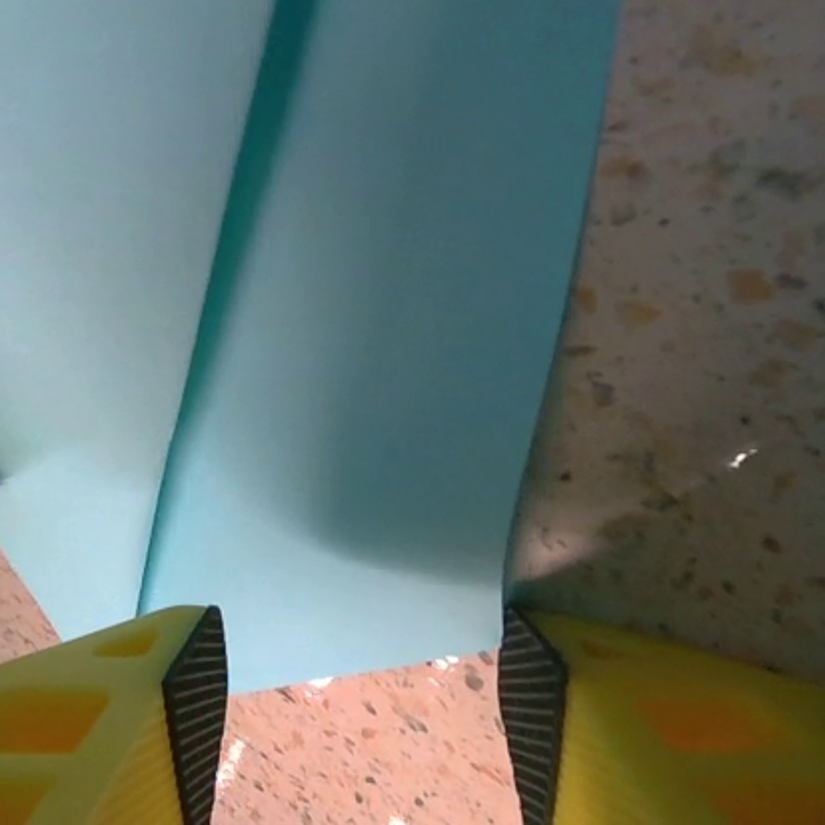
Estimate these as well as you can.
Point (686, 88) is 0.0 centimetres above the floor.
